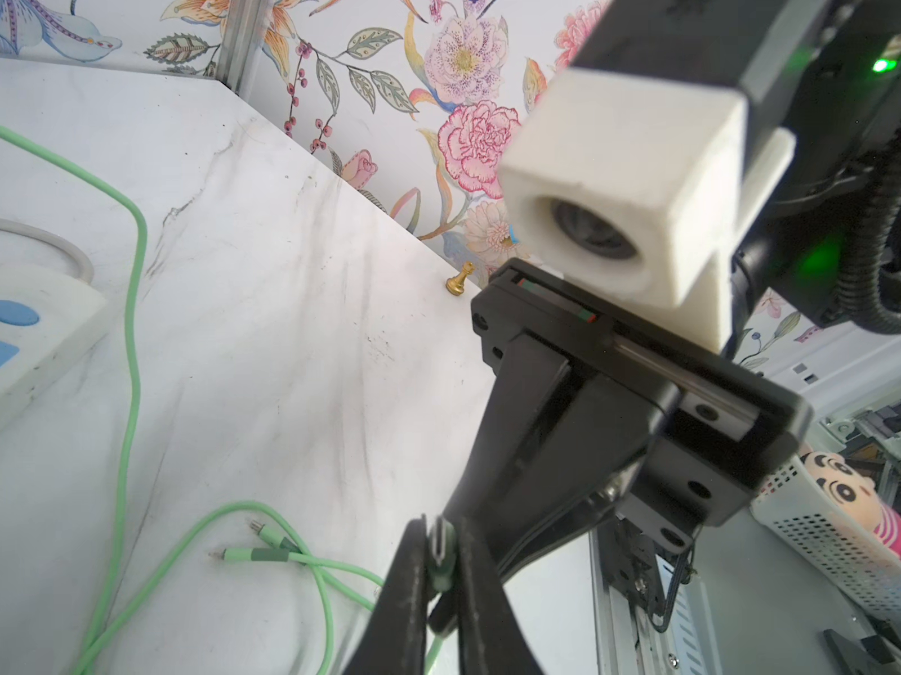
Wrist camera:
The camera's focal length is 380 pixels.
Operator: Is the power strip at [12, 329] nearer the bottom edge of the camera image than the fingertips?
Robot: No.
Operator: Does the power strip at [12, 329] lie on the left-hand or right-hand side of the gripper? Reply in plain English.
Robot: Pretty sure it's left.
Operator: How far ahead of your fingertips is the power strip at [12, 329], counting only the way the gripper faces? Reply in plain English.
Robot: Around 4.3 in forward.
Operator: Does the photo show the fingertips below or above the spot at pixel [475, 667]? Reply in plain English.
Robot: The fingertips appear above the spot at pixel [475, 667] in the photo.
